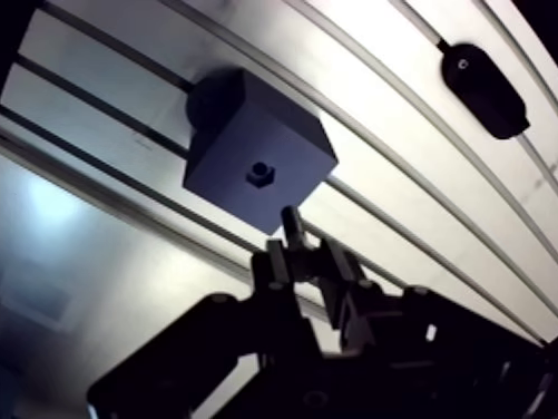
### At what distance from the camera does the blue block at 235,122 appear? In m, please.
0.255 m

### Report the depth difference of the spot at pixel 542,252 with respect to the spot at pixel 221,124. In m, please.
0.184 m

### Checking: how far is the blue block at 235,122 from the spot at pixel 221,124? In m, please.
0.016 m

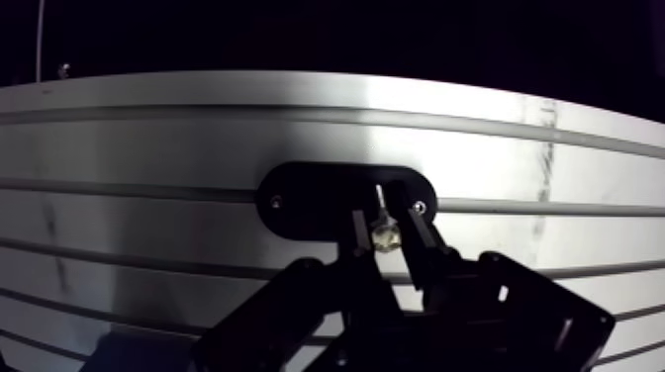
### At what distance from the camera does the black oval holder plate at 307,202 appear? In m, please.
0.213 m

### Checking: how far is the spot at pixel 494,233 from the black oval holder plate at 307,202? In m, please.
0.125 m

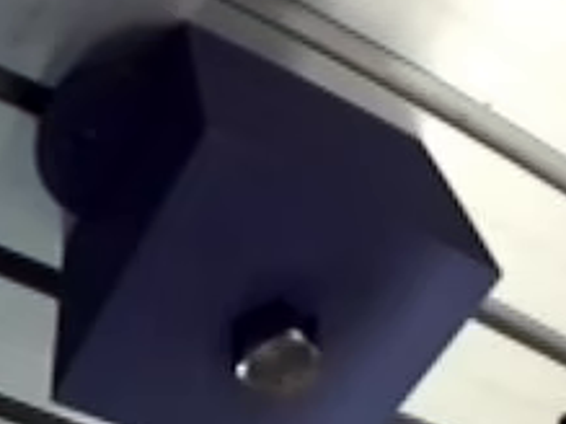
### At what distance from the camera does the blue block at 202,223 appear? In m, please.
0.199 m

### Checking: how far is the spot at pixel 189,404 from the spot at pixel 293,130? In m, please.
0.065 m

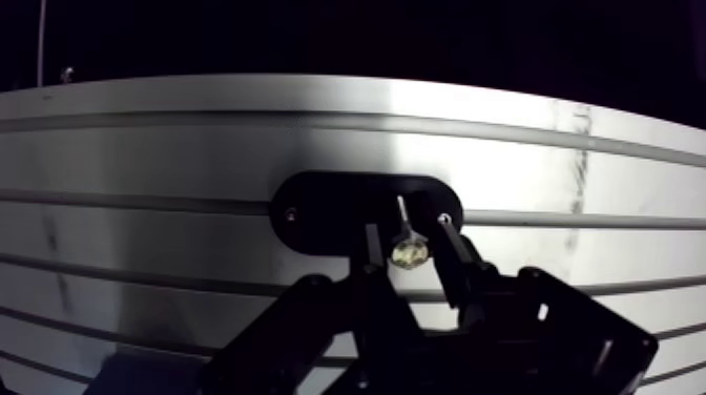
### At what distance from the camera does the shiny bolt at 407,251 appear? In m, please.
0.184 m

### Checking: how far is the spot at pixel 626,273 from the shiny bolt at 407,251? In m, please.
0.185 m

